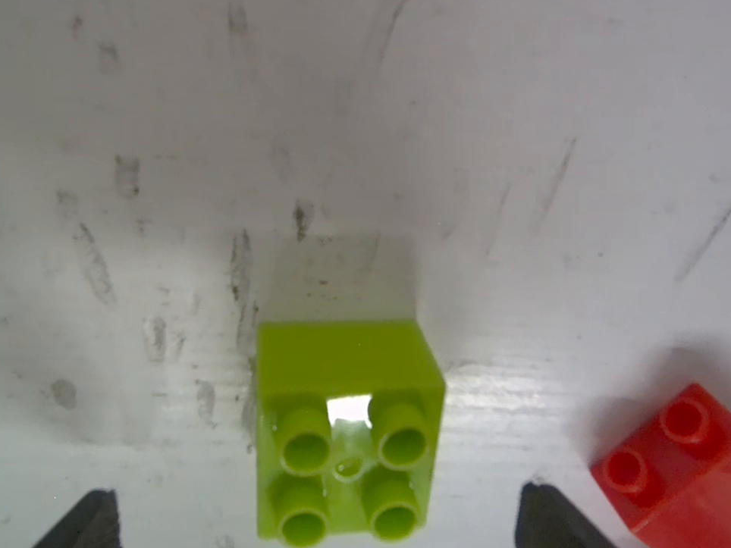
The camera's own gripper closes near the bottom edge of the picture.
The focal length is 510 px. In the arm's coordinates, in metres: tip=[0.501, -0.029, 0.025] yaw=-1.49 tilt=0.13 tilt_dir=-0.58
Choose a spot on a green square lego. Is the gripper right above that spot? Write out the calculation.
Green square lego: at (344, 477)
Where the gripper would land: (318, 522)
Offset right in the image: about 0.004 m
Offset up in the image: about 0.012 m
Image right, in the arm's axes = (cos(yaw), sin(yaw)) = (cos(-1.49), sin(-1.49)) = (0.081, -0.997)
Image up, in the arm's axes = (-sin(yaw), cos(yaw)) = (0.997, 0.081)
Move = offset right * image right + offset up * image up = 0.004 * (0.081, -0.997) + 0.012 * (0.997, 0.081) = (0.012, -0.003) m
Goal = tip + move = (0.501, -0.029) + (0.012, -0.003) = (0.513, -0.032) m
Length of the move = sqrt(0.012^2 + (-0.003)^2) = 0.012 m
Lined up (within 0.02 m)? 0.012 < 0.02, so yes
